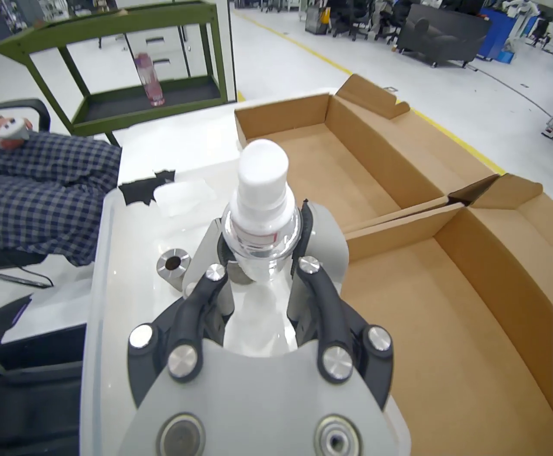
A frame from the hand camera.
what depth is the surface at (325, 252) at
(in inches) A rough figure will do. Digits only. 4
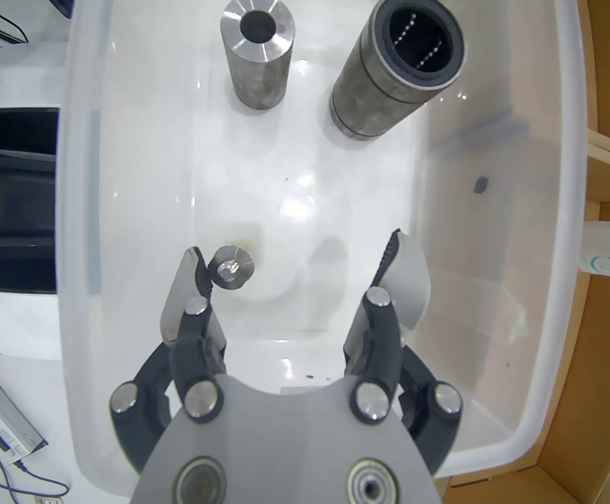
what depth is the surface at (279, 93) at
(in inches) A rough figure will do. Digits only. 6
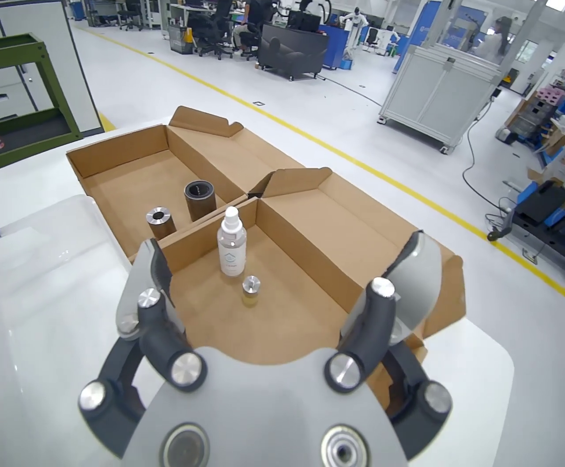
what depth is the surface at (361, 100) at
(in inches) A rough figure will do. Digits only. 128
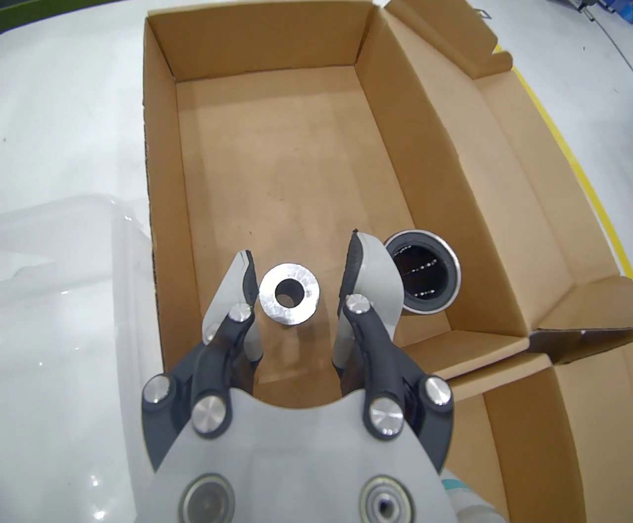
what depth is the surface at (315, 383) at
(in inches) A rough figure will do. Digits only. 7
